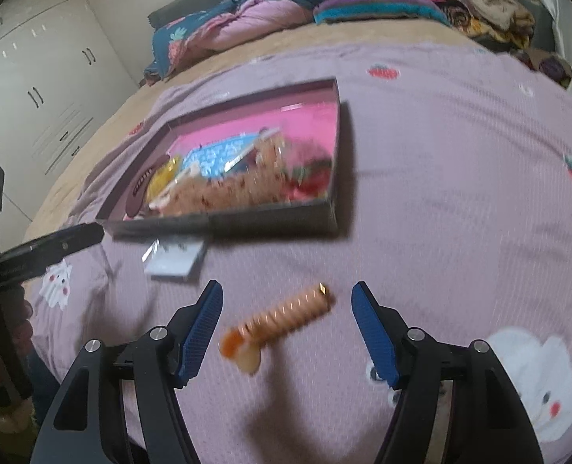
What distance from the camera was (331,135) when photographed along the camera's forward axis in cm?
25.0

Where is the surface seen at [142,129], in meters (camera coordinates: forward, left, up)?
(0.475, 0.350, 0.245)

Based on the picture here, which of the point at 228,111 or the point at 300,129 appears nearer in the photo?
the point at 300,129

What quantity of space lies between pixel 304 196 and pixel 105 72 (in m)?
2.939

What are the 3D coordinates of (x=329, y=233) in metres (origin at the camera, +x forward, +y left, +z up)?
(0.178, -0.032, -0.002)

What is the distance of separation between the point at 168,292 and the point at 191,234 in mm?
57

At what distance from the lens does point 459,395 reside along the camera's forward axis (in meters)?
0.051

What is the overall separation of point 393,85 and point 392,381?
14.24 inches

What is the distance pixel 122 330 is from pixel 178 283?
0.281 feet

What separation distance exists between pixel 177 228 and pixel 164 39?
4.563 ft

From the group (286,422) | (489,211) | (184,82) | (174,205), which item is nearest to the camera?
(286,422)

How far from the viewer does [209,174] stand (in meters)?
0.272

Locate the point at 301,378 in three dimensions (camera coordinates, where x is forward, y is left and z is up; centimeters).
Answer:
(12.7, -0.9, -8.9)

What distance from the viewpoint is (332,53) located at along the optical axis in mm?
429

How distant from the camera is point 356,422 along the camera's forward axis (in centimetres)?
10.0

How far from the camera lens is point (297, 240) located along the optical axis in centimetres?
18.2

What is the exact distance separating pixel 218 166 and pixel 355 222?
18.1 cm

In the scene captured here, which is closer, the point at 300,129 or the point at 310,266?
the point at 310,266

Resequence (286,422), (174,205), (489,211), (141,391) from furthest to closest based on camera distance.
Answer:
1. (174,205)
2. (489,211)
3. (286,422)
4. (141,391)

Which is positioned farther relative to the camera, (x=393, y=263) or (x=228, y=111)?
(x=228, y=111)

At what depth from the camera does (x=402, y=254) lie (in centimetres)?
15.1

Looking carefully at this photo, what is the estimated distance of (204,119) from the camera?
0.356m

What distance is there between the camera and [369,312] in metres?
0.094
